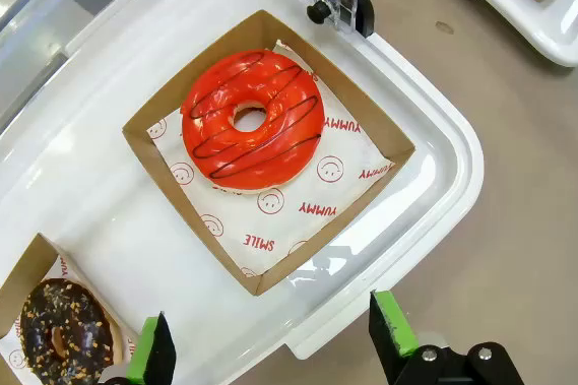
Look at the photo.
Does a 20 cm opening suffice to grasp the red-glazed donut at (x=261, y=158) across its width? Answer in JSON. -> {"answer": true}
